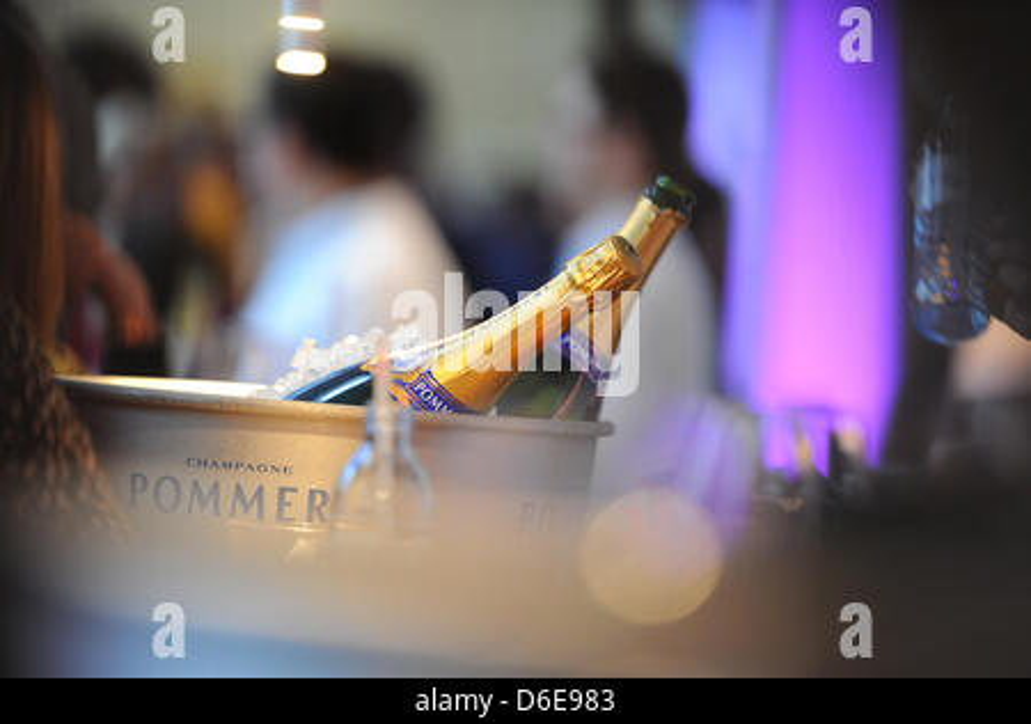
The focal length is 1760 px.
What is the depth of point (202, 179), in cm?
108.6
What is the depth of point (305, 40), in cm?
103.8
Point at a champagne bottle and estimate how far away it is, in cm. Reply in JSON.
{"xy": [491, 342], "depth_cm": 92.9}
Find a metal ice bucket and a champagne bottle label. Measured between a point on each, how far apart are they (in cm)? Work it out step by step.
Metal ice bucket: at (310, 452), depth ≈ 87.7 cm
Champagne bottle label: at (425, 395), depth ≈ 92.6 cm
Gap across the image ≈ 6.1 cm
Depth gap = 92.6 - 87.7 = 4.9 cm
Distance = √(gap across the image² + depth gap²) = √(6.1² + 4.9²) = 7.8 cm
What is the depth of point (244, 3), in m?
1.061
